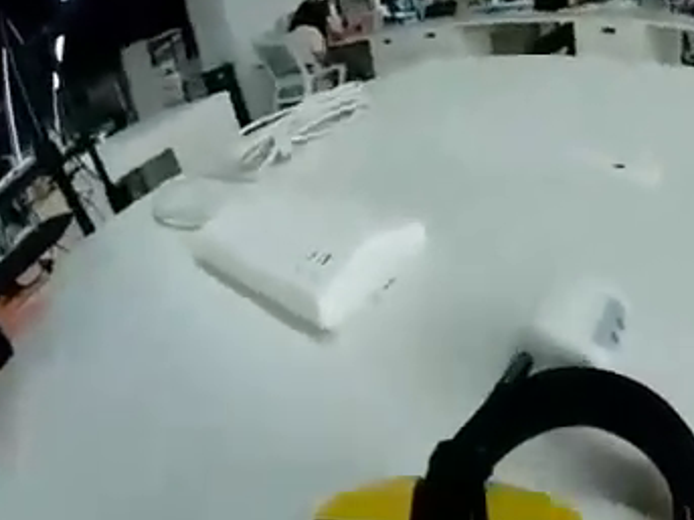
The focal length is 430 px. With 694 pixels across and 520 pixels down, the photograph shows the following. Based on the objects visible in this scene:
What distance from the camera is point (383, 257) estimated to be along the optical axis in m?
0.253

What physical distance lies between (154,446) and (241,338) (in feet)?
0.305

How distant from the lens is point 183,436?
0.218 metres

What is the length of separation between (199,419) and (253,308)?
9.7 centimetres

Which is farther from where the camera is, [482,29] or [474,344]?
[482,29]

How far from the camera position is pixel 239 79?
14.037 ft

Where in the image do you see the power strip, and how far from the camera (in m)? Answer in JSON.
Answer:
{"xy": [312, 257], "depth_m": 0.260}

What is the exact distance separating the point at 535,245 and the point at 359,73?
331.7cm

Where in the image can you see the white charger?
[579,318]

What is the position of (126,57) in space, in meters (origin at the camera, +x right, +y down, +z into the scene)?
(-3.047, -2.637, 4.650)

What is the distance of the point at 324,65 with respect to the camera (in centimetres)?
306.7

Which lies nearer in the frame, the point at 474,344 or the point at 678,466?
the point at 678,466

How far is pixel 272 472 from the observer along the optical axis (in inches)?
7.15

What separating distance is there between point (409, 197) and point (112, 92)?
5.823 metres

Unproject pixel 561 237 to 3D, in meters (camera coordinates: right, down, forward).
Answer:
(0.134, -0.016, 0.246)

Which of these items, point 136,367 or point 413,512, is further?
point 136,367

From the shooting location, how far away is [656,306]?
0.571 feet

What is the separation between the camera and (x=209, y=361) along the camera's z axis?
269 mm

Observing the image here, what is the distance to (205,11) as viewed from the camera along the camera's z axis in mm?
4058
